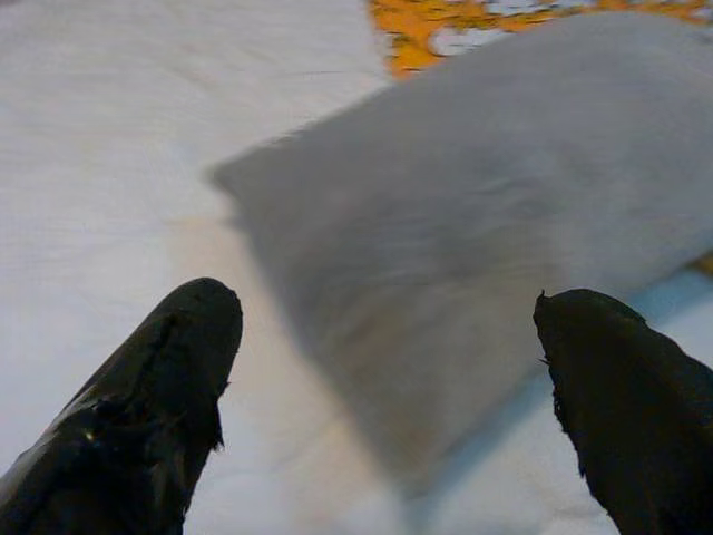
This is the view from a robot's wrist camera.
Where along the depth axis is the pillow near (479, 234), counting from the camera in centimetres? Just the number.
20.4
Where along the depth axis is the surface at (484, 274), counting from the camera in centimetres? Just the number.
20.1
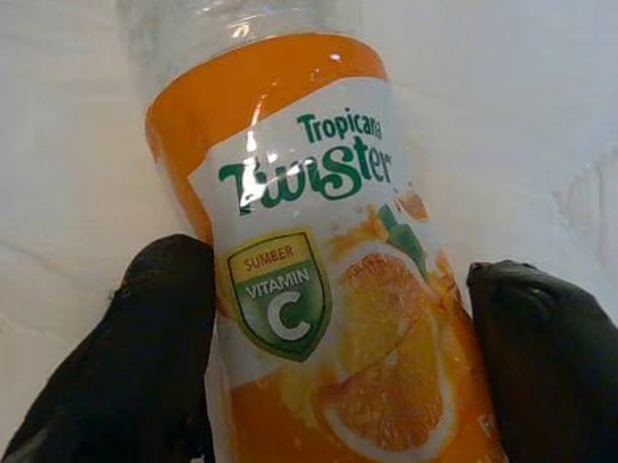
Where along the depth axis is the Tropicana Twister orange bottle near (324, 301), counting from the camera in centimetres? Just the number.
8.6
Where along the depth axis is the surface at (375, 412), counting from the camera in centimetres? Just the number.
8.1
